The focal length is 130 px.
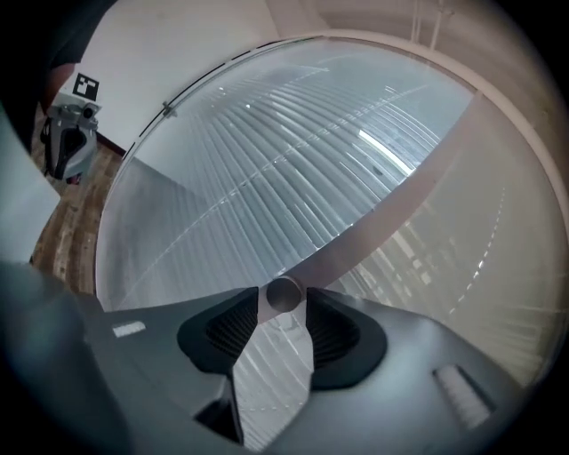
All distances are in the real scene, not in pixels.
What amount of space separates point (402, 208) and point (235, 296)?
0.556 ft

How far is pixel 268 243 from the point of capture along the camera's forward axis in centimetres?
16.8

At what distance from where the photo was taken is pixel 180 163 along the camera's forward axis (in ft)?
0.97

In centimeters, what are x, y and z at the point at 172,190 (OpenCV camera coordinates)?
(-27.0, -7.6, 27.3)

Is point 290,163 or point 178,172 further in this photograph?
point 178,172

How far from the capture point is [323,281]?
11.7 centimetres

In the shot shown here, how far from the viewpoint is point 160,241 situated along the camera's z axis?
236mm

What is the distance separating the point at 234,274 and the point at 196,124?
1.592 feet

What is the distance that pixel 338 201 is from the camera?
161 mm

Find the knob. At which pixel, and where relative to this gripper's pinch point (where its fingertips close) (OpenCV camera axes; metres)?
(282,293), offset (0.007, 0.010, 0.004)

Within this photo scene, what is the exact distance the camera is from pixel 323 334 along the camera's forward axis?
6.8 cm

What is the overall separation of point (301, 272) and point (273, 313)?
0.05 m

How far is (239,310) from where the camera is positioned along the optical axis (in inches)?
2.78

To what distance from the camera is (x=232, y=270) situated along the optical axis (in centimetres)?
16.7

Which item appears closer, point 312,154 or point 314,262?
point 314,262

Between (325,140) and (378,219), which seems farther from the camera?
(325,140)

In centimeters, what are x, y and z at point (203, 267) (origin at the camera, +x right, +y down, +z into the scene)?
(-11.9, 7.0, 18.0)

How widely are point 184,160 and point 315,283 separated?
1.336 ft
